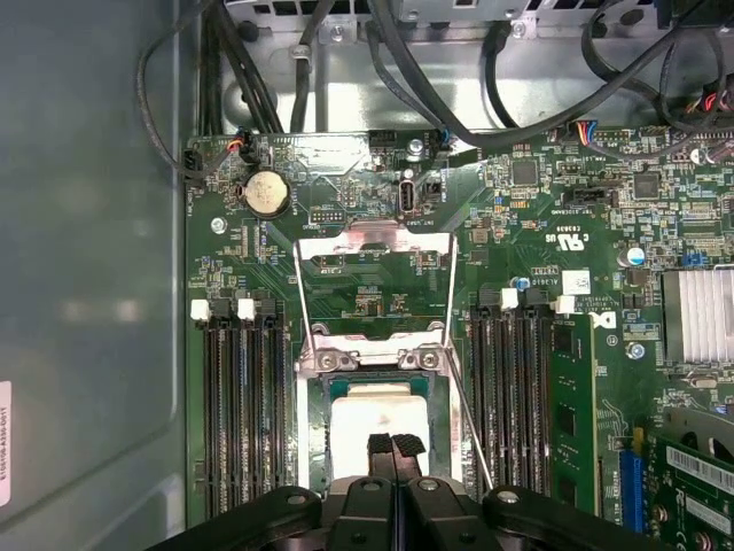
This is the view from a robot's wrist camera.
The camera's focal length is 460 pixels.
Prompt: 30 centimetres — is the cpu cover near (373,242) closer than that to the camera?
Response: Yes.

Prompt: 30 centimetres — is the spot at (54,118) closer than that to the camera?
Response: Yes.

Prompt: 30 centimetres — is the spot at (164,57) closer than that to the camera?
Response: Yes.

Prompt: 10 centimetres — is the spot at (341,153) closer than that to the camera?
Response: No.

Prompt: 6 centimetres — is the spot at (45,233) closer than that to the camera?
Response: No.

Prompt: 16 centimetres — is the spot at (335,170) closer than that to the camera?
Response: No.

